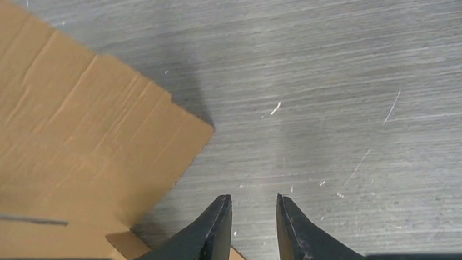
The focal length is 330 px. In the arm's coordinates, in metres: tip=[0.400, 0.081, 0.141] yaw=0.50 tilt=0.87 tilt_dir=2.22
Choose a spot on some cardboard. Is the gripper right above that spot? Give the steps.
Cardboard: pixel (95, 141)
Spot straight below the gripper: (280, 180)
Gap right in the image ≈ -0.106 m
Gap up in the image ≈ 0.029 m
Image right, in the arm's axes = (cos(yaw), sin(yaw)) = (cos(0.50), sin(0.50)) = (0.878, 0.479)
Image up, in the arm's axes = (-sin(yaw), cos(yaw)) = (-0.479, 0.878)
Move = gap right × image right + gap up × image up = -0.106 × (0.878, 0.479) + 0.029 × (-0.479, 0.878) = (-0.107, -0.025) m
Goal = tip + move = (0.400, 0.081) + (-0.107, -0.025) = (0.293, 0.056) m
Length of the move = √((-0.107)² + (-0.025)²) = 0.110 m
Lined up (within 0.02 m)? 0.110 ≥ 0.02, so no
